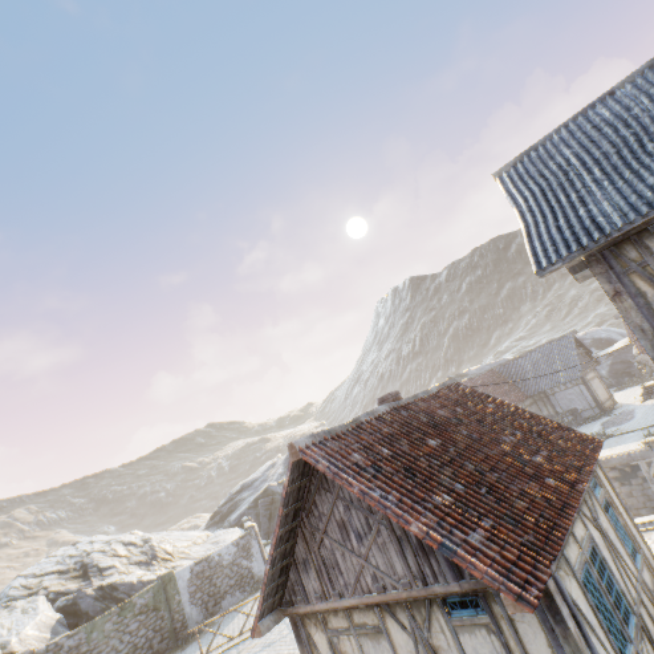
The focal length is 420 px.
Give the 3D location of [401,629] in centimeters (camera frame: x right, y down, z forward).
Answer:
(132, 535, 804)

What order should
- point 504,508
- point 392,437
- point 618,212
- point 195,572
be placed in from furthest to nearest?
point 195,572 → point 392,437 → point 504,508 → point 618,212

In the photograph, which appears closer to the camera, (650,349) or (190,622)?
(650,349)

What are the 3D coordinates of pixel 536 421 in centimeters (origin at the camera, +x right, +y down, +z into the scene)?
(585, 257, 1217)

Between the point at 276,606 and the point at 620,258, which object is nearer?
the point at 620,258

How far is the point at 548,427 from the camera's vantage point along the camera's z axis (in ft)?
38.8

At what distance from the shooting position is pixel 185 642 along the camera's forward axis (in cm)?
2194

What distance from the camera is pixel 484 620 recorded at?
704cm

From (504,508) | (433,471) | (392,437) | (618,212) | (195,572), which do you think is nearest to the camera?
(618,212)

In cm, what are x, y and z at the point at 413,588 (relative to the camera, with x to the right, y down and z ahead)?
(144, 433, 749)

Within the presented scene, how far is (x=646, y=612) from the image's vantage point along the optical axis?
8467 millimetres

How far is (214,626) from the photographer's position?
74.0 feet

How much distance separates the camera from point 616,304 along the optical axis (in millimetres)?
7475

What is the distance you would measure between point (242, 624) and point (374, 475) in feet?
59.1

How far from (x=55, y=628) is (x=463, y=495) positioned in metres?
24.1

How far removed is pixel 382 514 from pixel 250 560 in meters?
22.5

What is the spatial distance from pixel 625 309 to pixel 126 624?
2452cm

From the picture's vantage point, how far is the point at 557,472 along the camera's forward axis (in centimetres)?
937

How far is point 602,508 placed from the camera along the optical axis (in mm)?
9412

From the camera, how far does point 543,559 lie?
6.65 m

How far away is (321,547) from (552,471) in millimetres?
5136

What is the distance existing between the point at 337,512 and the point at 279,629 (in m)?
13.3

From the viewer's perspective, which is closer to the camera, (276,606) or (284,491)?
(284,491)
